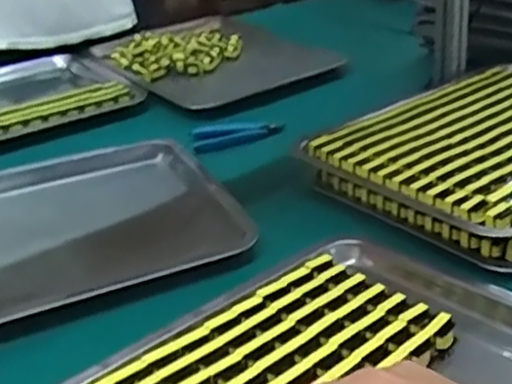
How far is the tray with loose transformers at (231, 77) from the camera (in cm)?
110.5
